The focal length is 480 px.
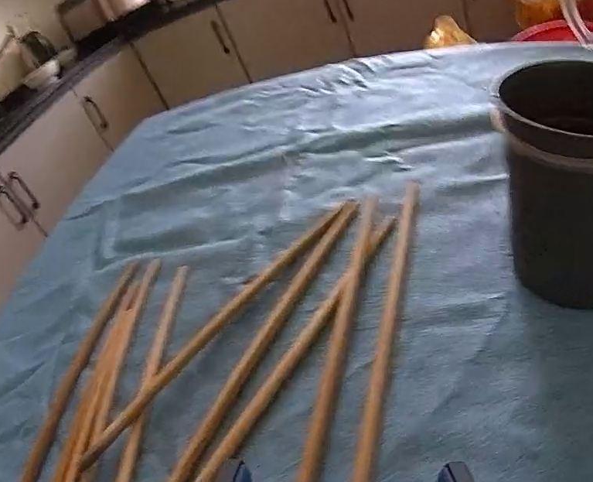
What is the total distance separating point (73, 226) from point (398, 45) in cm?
120.7

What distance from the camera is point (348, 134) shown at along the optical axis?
40.1 cm

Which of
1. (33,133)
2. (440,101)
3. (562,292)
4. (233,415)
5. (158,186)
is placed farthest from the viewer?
(33,133)

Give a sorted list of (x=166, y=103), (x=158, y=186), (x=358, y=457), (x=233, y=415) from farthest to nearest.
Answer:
(x=166, y=103) → (x=158, y=186) → (x=233, y=415) → (x=358, y=457)

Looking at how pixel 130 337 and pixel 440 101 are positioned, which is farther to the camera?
pixel 440 101

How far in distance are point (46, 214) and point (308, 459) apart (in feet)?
3.983

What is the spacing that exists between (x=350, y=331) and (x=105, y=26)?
1686mm

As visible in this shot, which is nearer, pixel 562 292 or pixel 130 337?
pixel 562 292

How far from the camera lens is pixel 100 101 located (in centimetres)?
140.4

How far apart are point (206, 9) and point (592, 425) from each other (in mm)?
1590

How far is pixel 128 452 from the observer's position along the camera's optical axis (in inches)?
8.86

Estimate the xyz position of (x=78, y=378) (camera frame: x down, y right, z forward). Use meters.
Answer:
(0.087, -0.152, 0.292)

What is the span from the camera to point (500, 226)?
0.862 ft

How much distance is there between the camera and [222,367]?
254mm

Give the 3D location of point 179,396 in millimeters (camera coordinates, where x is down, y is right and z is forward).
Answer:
(84, -66, 249)

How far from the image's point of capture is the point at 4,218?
104.0 centimetres

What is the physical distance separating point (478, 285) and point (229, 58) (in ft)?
4.919

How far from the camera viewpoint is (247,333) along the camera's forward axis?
0.266 m

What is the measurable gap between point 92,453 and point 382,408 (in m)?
0.162

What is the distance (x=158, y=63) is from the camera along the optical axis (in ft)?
5.254

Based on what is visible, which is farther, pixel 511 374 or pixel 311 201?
pixel 311 201

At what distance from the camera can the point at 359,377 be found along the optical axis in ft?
0.714

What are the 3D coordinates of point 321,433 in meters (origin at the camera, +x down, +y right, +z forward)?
(0.084, 0.010, 0.196)
